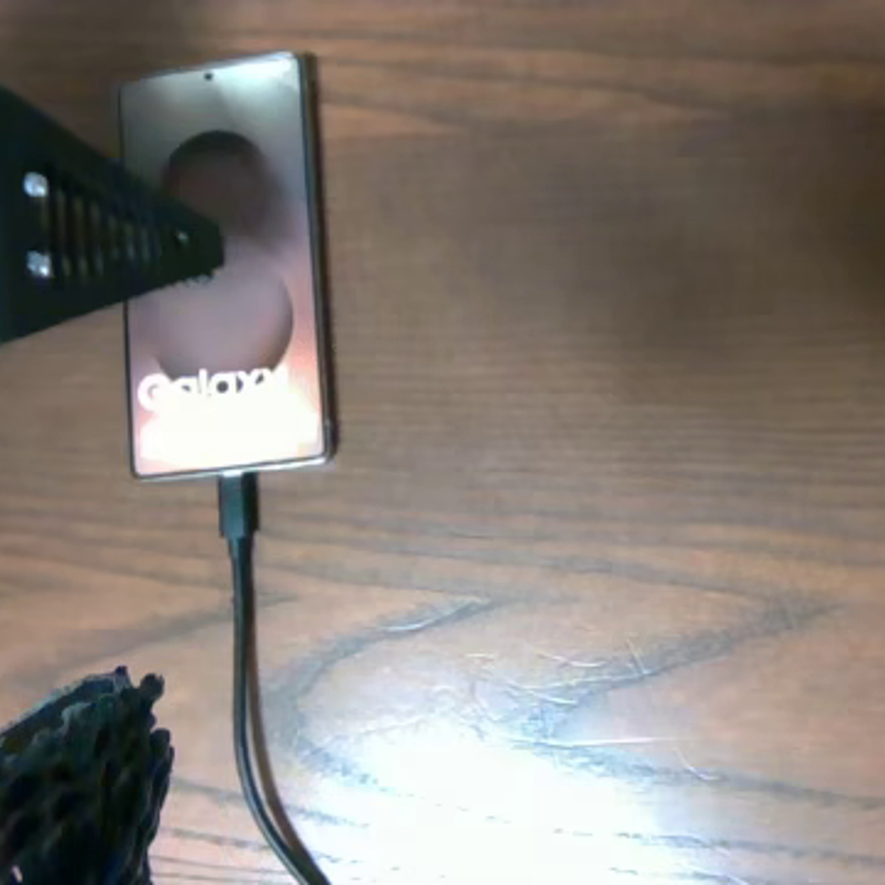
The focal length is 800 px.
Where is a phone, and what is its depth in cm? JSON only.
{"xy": [224, 333], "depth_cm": 30.8}
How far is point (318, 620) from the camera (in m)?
0.294
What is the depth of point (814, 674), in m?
0.271
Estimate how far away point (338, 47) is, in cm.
32.5
